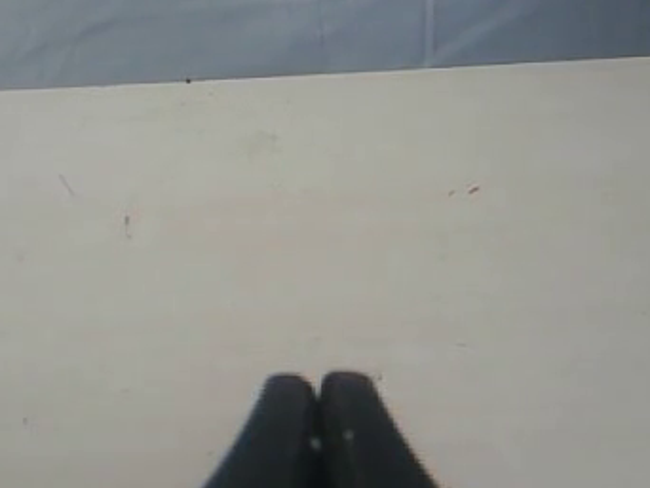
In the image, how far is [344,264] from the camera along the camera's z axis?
0.49 m

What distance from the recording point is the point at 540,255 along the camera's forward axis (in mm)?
498

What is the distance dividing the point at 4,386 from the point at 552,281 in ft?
0.88

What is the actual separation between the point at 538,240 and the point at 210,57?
1.260 ft

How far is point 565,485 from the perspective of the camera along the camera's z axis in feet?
1.21

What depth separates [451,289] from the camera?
18.66 inches

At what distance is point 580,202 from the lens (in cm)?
54.0

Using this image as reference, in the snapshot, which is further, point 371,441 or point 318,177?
point 318,177

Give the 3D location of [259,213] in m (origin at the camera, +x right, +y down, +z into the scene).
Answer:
(-0.038, -0.018, 0.536)

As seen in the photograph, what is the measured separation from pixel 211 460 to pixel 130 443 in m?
0.04

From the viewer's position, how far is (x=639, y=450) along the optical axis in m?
0.38

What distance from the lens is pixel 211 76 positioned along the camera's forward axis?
795 mm

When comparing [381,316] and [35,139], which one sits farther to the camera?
[35,139]

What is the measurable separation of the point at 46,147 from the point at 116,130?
47mm

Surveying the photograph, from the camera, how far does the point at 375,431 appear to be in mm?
100

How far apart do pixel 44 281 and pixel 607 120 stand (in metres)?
0.38

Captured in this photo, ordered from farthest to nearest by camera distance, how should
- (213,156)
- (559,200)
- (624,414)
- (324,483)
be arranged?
1. (213,156)
2. (559,200)
3. (624,414)
4. (324,483)

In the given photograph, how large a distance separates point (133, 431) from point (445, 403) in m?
0.13

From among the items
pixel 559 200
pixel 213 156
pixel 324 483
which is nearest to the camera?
pixel 324 483

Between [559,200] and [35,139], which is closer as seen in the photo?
[559,200]

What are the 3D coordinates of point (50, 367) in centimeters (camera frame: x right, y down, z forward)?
(-12.5, 5.6, 43.0)

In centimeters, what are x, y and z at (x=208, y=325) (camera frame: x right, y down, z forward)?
(-5.6, 3.9, 45.3)

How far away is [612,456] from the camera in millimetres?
381
